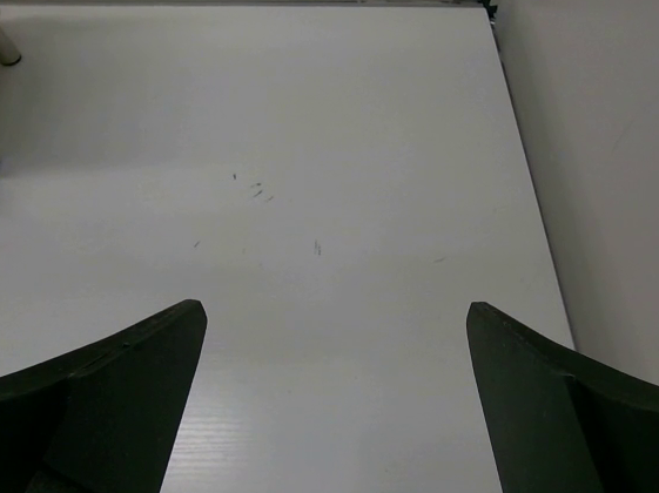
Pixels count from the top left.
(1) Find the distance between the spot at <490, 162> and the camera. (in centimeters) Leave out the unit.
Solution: 50.3
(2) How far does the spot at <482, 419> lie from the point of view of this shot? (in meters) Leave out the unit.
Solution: 0.382
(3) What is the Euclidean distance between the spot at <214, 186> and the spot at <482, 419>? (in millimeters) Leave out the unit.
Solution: 342
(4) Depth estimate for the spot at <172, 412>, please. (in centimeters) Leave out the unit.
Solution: 12.6
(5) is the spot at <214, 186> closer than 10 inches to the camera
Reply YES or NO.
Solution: NO
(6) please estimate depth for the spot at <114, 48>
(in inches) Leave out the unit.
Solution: 22.8
